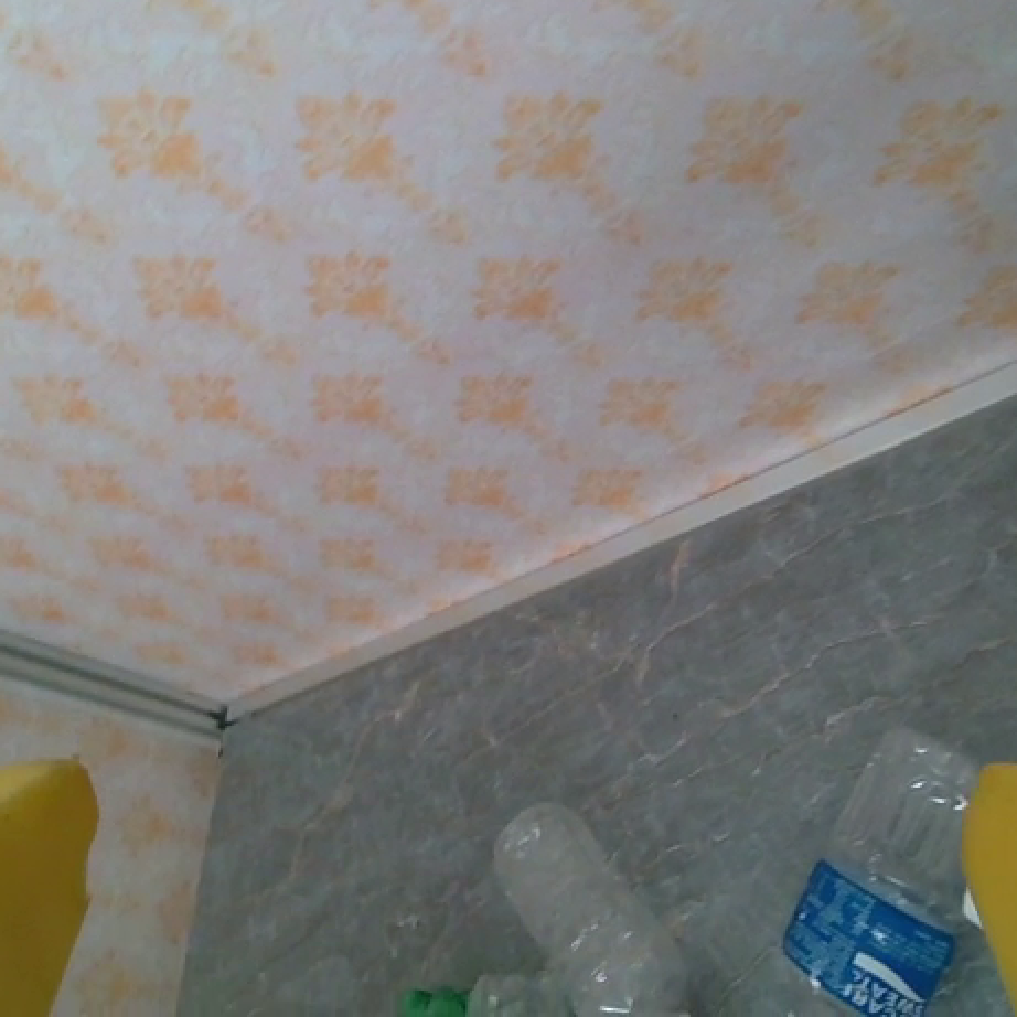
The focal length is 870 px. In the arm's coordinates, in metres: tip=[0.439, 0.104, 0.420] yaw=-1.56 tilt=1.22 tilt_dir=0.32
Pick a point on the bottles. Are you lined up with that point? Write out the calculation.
Bottles: pixel (874, 885)
Going straight down, the gripper lands: right of the image
Offset right in the image ≈ -0.090 m
Offset up in the image ≈ 0.060 m
Image right, in the arm's axes = (cos(yaw), sin(yaw)) = (cos(-1.56), sin(-1.56)) = (0.011, -1.000)
Image up, in the arm's axes = (-sin(yaw), cos(yaw)) = (1.000, 0.011)
Move = offset right · image right + offset up · image up = -0.090 · (0.011, -1.000) + 0.060 · (1.000, 0.011) = (0.059, 0.091) m
Goal = tip + move = (0.439, 0.104) + (0.059, 0.091) = (0.498, 0.195) m
Length of the move = √(0.059² + 0.091²) = 0.108 m
Lined up (within 0.02 m)? 0.108 ≥ 0.02, so no
